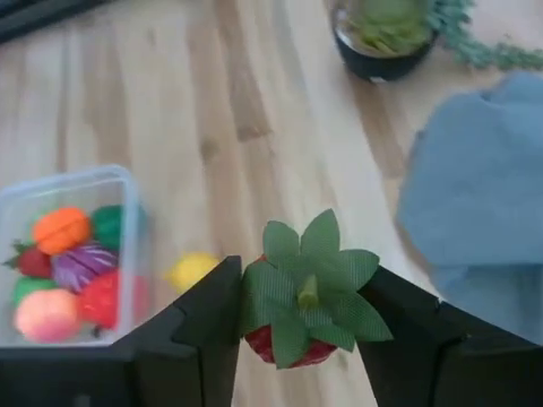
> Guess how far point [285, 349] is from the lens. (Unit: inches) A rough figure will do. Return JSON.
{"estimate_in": 3}
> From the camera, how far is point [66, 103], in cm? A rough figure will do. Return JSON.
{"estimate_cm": 48}
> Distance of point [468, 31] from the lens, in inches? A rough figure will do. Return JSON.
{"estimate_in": 15}
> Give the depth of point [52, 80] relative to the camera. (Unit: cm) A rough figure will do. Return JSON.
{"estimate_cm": 50}
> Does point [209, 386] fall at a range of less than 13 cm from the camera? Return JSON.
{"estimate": true}
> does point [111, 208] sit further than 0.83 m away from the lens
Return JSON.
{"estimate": false}
